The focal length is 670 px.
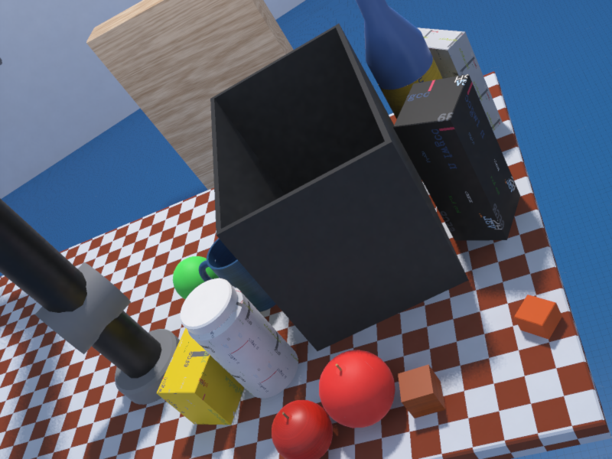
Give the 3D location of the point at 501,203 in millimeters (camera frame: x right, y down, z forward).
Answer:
(225, -29, 771)

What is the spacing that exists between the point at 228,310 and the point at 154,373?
0.227m

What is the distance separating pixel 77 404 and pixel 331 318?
43.9cm

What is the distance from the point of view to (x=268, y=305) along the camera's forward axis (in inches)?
35.67

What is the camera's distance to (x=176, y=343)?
35.72 inches

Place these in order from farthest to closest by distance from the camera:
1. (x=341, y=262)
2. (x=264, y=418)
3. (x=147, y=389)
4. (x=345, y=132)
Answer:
(x=345, y=132), (x=147, y=389), (x=264, y=418), (x=341, y=262)

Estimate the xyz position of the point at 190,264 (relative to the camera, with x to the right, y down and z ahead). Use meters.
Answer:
(-0.164, 0.050, 0.957)

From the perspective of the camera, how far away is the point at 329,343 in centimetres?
80.8

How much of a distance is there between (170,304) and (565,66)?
1.927 meters

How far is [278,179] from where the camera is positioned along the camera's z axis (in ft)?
3.302

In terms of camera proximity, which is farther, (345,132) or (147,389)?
(345,132)

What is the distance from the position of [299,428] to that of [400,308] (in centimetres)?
19.3

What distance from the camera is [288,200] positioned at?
2.192 feet

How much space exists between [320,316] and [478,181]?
9.22 inches

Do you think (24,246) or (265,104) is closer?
(24,246)

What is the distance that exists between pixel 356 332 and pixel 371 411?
0.485ft

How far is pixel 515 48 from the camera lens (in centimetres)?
263.5

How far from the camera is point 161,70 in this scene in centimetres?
215.8

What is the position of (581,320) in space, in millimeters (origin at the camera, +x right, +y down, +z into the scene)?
(701, 231, 1709)

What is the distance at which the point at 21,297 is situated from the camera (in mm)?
1282

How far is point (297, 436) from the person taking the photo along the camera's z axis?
676 millimetres

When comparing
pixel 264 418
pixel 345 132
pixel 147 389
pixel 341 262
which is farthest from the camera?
pixel 345 132
